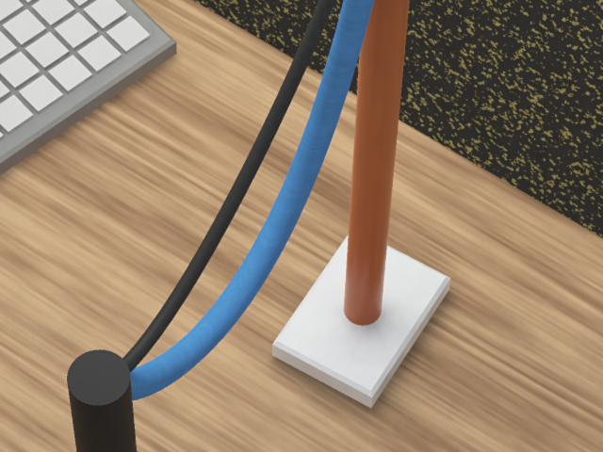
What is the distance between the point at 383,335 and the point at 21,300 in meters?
0.179

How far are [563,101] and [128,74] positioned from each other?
0.348m

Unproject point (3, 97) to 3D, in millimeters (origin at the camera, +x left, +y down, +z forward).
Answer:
(151, -65, 1274)

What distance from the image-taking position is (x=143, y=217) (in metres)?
1.256

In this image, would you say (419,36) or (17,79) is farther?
(419,36)

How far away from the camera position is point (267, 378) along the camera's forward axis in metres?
1.210

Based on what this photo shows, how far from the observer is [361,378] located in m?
1.194

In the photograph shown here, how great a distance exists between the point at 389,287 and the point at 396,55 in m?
0.224

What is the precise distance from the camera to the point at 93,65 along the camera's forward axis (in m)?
1.283

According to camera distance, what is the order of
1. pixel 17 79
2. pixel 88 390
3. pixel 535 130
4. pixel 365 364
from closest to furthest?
1. pixel 88 390
2. pixel 365 364
3. pixel 17 79
4. pixel 535 130

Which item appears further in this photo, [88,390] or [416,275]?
[416,275]

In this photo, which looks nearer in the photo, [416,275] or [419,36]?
[416,275]

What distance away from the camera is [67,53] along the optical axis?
128.8cm

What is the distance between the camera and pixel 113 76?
4.210 feet

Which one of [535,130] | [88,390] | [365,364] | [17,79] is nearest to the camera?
[88,390]

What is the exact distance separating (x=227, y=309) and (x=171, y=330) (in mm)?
230

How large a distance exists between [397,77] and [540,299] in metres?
0.236

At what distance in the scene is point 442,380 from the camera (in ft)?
3.974

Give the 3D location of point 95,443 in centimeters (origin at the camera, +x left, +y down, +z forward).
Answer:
(7.5, 7.9, 91.5)

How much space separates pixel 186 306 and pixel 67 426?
0.281 ft

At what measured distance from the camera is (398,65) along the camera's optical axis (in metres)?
1.027

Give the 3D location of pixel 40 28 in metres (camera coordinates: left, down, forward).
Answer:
(0.134, -0.102, 1.294)

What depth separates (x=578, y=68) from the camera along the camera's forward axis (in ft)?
4.907
